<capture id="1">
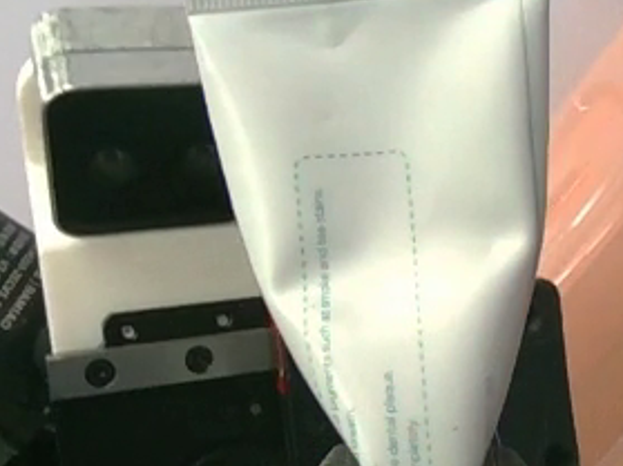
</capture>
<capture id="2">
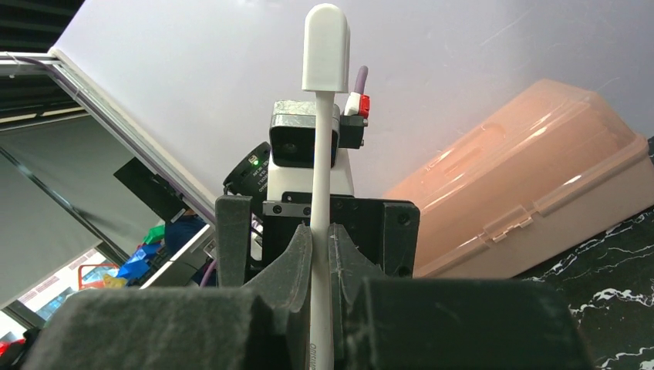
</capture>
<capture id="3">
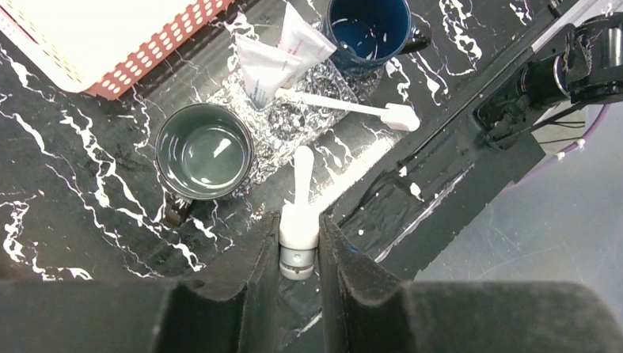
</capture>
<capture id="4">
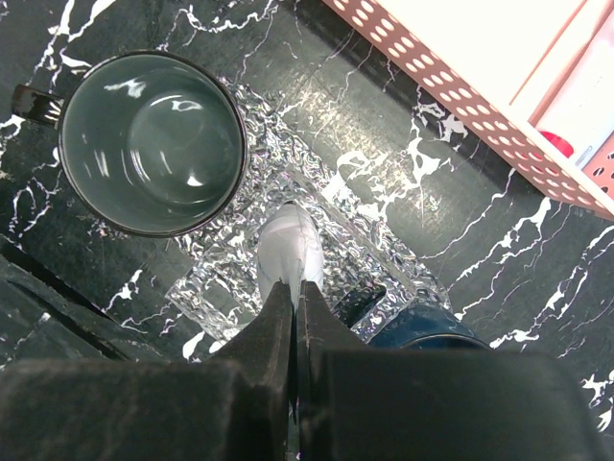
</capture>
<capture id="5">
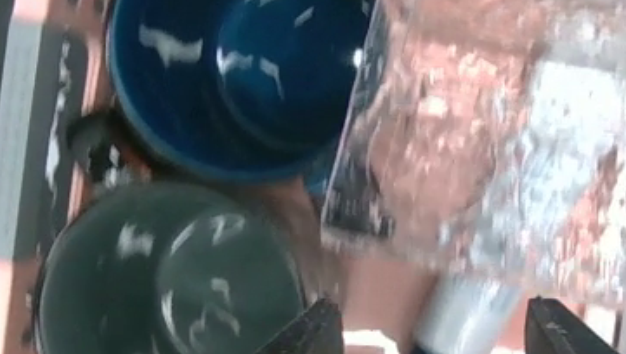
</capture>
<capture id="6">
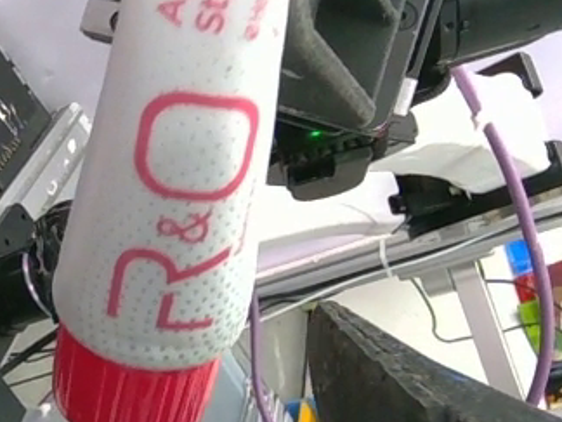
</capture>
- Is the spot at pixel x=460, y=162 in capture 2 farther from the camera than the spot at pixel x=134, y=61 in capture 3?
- yes
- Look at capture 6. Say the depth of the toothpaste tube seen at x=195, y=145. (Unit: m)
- 0.087 metres
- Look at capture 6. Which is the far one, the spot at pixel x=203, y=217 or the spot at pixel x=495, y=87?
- the spot at pixel x=495, y=87
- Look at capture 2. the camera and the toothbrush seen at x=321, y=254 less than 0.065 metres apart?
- no
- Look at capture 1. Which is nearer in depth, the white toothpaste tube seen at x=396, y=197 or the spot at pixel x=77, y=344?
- the white toothpaste tube seen at x=396, y=197
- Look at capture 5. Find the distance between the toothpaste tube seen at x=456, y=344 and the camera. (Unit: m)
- 0.288 metres
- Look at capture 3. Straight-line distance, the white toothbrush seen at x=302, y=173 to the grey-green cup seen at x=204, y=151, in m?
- 0.269 metres
